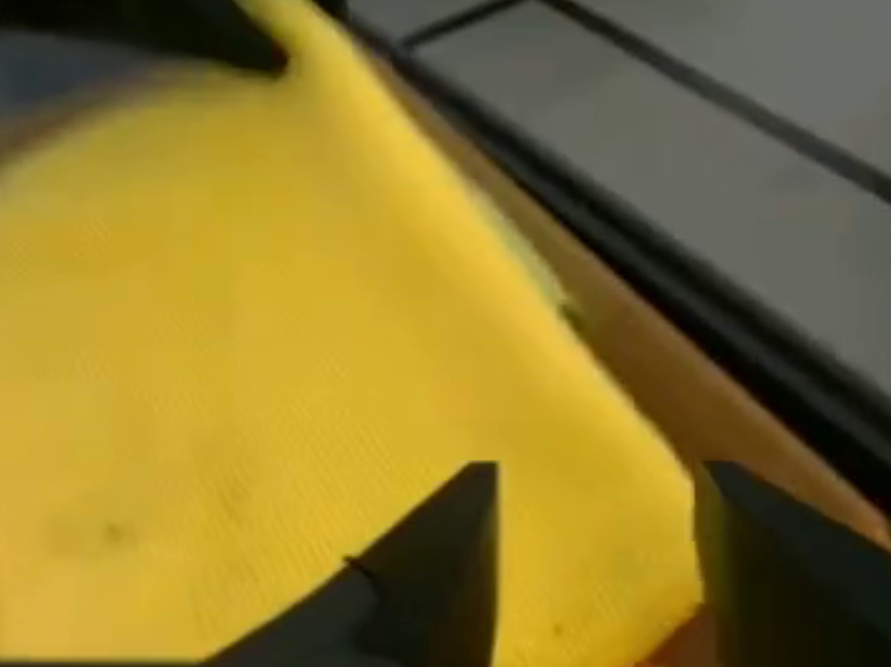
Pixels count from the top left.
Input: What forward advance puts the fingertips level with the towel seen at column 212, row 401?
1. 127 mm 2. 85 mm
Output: 2.
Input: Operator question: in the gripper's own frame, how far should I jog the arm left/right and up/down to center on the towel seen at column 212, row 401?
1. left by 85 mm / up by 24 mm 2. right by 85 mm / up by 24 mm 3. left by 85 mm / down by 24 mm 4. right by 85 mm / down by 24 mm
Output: 3.
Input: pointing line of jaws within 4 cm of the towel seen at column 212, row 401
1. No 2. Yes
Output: 1.
